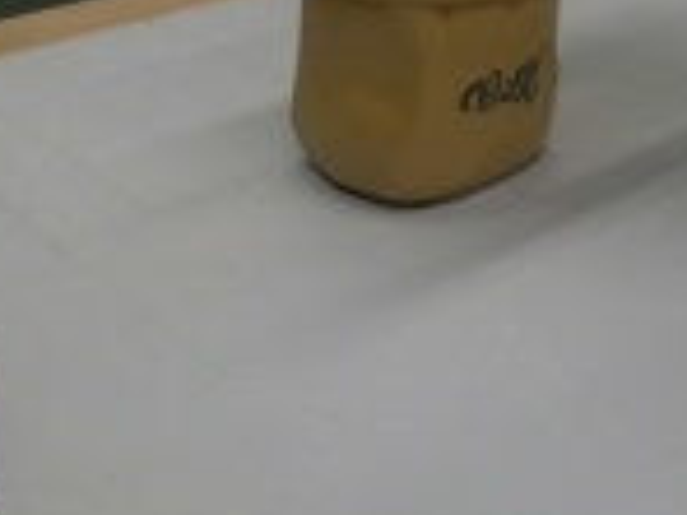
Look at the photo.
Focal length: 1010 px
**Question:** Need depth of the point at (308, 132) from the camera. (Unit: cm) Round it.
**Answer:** Approximately 31 cm.

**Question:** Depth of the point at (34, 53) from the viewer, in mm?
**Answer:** Depth: 417 mm.

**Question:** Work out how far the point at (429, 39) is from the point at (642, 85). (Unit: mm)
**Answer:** Around 136 mm, point to point.

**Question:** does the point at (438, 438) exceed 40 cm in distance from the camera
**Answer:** nope

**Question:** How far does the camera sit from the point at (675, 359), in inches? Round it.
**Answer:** Somewhere near 9 in.

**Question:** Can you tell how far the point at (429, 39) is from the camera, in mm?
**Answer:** 275 mm from the camera.

